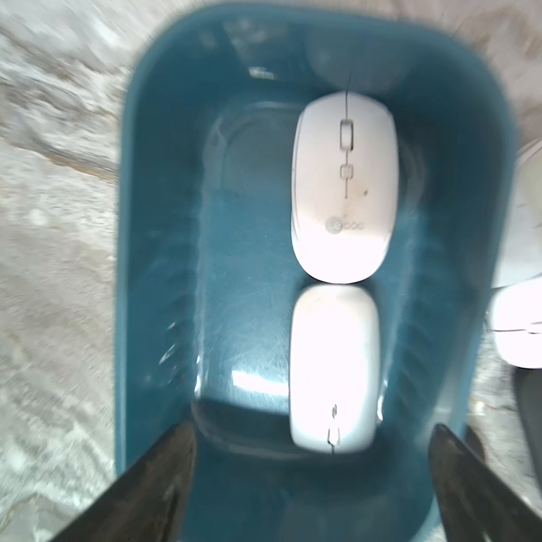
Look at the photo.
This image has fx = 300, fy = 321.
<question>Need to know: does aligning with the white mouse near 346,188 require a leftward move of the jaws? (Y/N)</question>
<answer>N</answer>
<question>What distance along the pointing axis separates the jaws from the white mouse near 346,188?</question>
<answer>~98 millimeters</answer>
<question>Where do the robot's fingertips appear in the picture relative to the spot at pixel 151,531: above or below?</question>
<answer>above</answer>
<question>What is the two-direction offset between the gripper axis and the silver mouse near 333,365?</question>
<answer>right: 12 millimeters; down: 46 millimeters</answer>
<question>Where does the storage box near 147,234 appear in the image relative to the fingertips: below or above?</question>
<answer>above</answer>
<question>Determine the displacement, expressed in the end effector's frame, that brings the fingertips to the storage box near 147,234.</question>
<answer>left: 81 millimeters; up: 35 millimeters; forward: 75 millimeters</answer>
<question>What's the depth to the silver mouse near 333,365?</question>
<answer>~186 millimeters</answer>
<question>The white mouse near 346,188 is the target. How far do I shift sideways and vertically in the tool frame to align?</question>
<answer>right: 17 millimeters; up: 51 millimeters</answer>
